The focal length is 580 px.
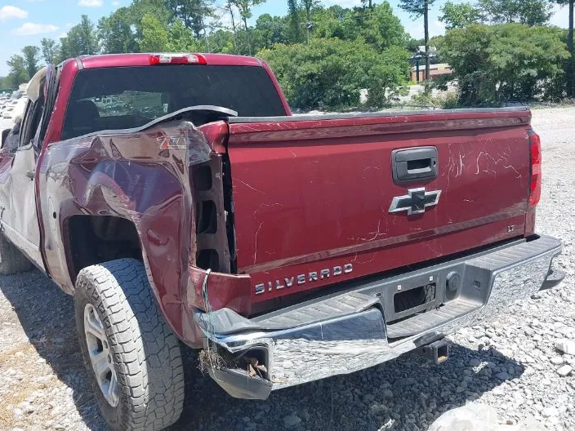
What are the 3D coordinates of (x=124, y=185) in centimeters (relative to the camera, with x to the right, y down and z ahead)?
(-78, -14, 276)

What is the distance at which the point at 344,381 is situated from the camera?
11.8 feet

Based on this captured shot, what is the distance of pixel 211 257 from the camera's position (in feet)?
7.98

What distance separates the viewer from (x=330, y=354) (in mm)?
2373

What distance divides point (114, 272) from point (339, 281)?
112 centimetres

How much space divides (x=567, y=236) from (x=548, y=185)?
293 centimetres

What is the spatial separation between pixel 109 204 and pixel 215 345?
1.04m

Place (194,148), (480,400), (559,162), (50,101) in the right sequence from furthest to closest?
(559,162) → (50,101) → (480,400) → (194,148)

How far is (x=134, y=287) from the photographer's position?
279cm

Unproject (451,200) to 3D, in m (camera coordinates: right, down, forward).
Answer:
(0.85, -0.08, 3.02)

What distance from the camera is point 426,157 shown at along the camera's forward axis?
9.41 feet

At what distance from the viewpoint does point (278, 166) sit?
2405 mm

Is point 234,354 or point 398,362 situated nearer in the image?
point 234,354

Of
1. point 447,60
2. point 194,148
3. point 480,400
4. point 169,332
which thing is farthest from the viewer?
point 447,60

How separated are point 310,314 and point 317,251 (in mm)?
290

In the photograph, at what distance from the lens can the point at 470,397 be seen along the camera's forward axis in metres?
3.37

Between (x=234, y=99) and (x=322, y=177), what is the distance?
2.11 metres

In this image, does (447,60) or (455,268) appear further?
(447,60)

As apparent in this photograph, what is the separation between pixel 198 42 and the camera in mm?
62727

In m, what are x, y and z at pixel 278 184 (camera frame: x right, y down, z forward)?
(-0.04, -0.13, 2.40)

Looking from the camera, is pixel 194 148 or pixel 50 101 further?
pixel 50 101

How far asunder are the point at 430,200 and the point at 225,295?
1.20 meters

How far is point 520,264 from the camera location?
3098mm
